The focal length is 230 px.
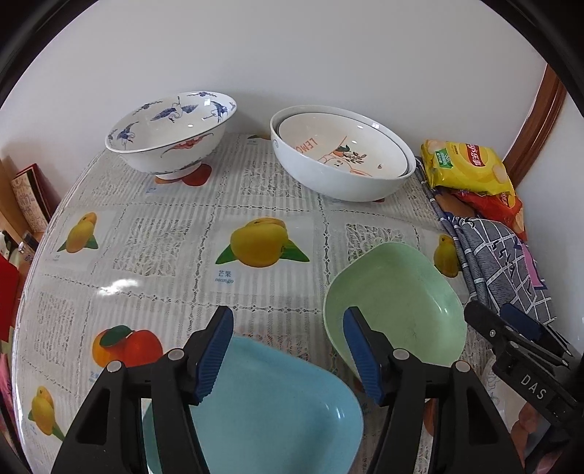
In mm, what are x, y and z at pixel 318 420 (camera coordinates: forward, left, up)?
(131, -22, -122)

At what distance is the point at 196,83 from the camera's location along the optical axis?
0.26 metres

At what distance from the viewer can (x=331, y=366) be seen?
16.9 centimetres

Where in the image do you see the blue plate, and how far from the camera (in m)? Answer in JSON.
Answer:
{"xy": [263, 412], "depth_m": 0.135}

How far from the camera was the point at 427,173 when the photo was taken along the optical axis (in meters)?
0.30

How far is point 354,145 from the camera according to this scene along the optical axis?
1.038 ft

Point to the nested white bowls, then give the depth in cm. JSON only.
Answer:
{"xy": [339, 156], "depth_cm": 30.9}

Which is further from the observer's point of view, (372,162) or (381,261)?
(372,162)

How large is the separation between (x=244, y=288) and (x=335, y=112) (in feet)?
0.99

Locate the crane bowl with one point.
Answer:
[172,138]

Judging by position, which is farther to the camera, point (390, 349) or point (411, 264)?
point (411, 264)

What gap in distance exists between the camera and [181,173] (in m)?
0.26

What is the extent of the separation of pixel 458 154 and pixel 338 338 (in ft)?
1.19

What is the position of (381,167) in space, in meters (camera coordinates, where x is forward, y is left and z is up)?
(0.292, -0.137, 0.126)

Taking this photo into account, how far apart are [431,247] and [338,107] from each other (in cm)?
27.1

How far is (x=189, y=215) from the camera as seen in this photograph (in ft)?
0.77

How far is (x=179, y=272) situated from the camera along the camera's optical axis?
195 mm

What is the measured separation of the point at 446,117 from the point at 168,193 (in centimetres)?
51.3

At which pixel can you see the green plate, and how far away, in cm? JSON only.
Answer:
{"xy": [398, 303], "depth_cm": 20.6}

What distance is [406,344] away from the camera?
18.2cm

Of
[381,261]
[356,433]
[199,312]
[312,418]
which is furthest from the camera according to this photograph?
[381,261]
